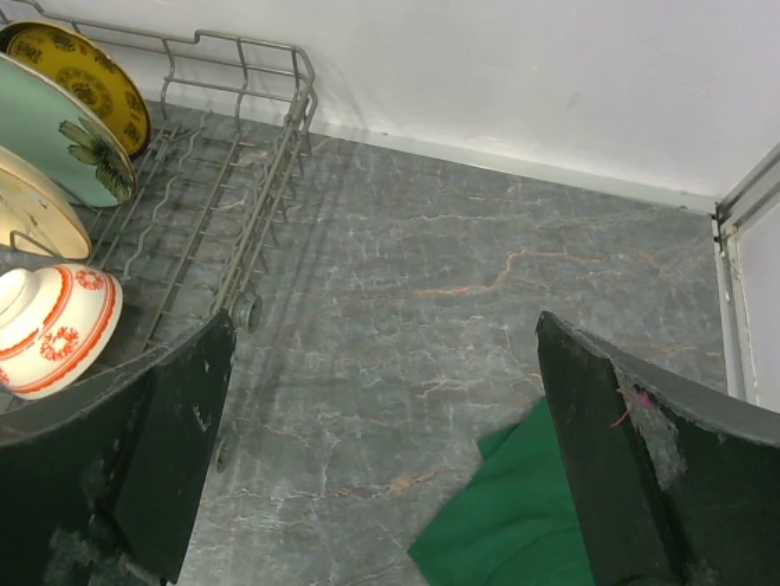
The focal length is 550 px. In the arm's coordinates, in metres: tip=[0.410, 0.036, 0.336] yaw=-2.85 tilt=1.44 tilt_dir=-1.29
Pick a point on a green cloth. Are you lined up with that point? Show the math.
Green cloth: at (510, 531)
Going straight down, the gripper lands at: (365, 504)
Error right in the image: about 0.105 m
Error up in the image: about -0.021 m
Image right, in the arm's axes = (cos(yaw), sin(yaw)) = (cos(-2.85), sin(-2.85)) = (-0.958, -0.287)
Image up, in the arm's axes = (-sin(yaw), cos(yaw)) = (0.287, -0.958)
Move = error right * image right + error up * image up = 0.105 * (-0.958, -0.287) + (-0.021) * (0.287, -0.958) = (-0.107, -0.010) m
New position = tip + move = (0.410, 0.036) + (-0.107, -0.010) = (0.303, 0.026) m
Distance to move = sqrt((-0.107)^2 + (-0.010)^2) = 0.107 m
Lined up (within 0.02 m)? 0.107 >= 0.02, so no
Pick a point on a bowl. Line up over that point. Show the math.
Bowl: at (47, 321)
Going straight down, the gripper lands at: (365, 504)
Error right in the image: about -0.238 m
Error up in the image: about 0.112 m
Image right, in the arm's axes = (cos(yaw), sin(yaw)) = (cos(-2.85), sin(-2.85)) = (-0.958, -0.287)
Image up, in the arm's axes = (-sin(yaw), cos(yaw)) = (0.287, -0.958)
Move = error right * image right + error up * image up = -0.238 * (-0.958, -0.287) + 0.112 * (0.287, -0.958) = (0.260, -0.039) m
New position = tip + move = (0.410, 0.036) + (0.260, -0.039) = (0.670, -0.003) m
Distance to move = sqrt(0.260^2 + (-0.039)^2) = 0.263 m
Lined up before the move (within 0.02 m)? 0.263 >= 0.02, so no
